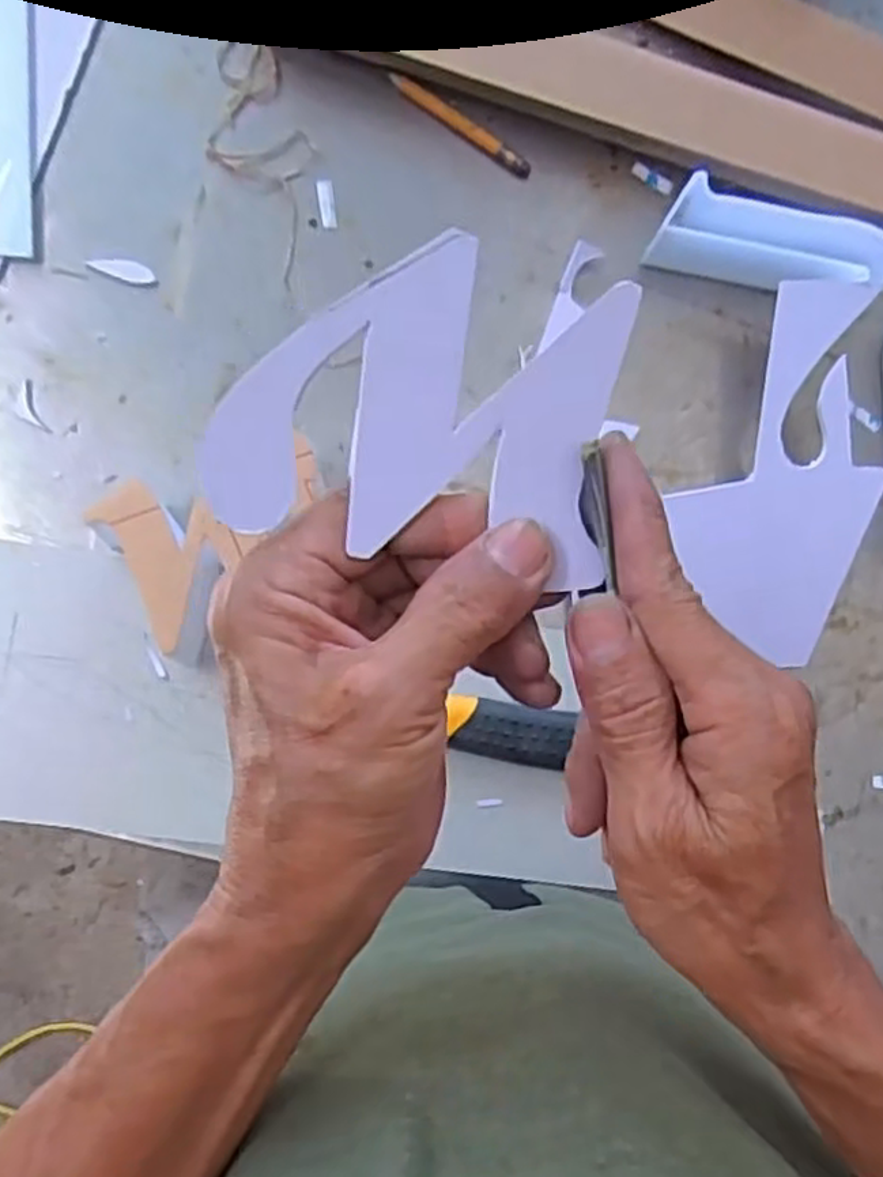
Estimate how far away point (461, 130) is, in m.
0.488
